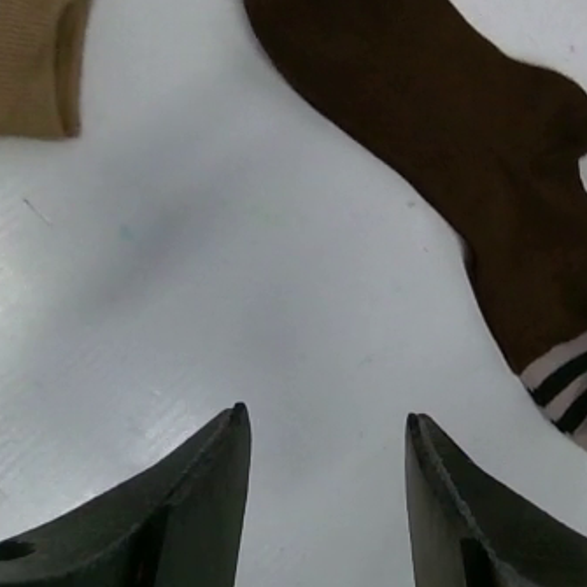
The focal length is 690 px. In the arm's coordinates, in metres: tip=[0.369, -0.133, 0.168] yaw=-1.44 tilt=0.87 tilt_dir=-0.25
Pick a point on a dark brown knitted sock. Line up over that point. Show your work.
Dark brown knitted sock: pixel (486, 130)
Spot straight below the gripper: (197, 353)
Offset right in the image ≈ 0.140 m
Offset up in the image ≈ 0.105 m
Image right, in the arm's axes = (cos(yaw), sin(yaw)) = (cos(-1.44), sin(-1.44)) = (0.130, -0.991)
Image up, in the arm's axes = (-sin(yaw), cos(yaw)) = (0.991, 0.130)
Move = offset right × image right + offset up × image up = 0.140 × (0.130, -0.991) + 0.105 × (0.991, 0.130) = (0.122, -0.125) m
Goal = tip + move = (0.369, -0.133) + (0.122, -0.125) = (0.491, -0.258) m
Distance to move = √(0.122² + (-0.125)²) = 0.175 m
Lined up to begin with (within 0.02 m)? 0.175 ≥ 0.02, so no
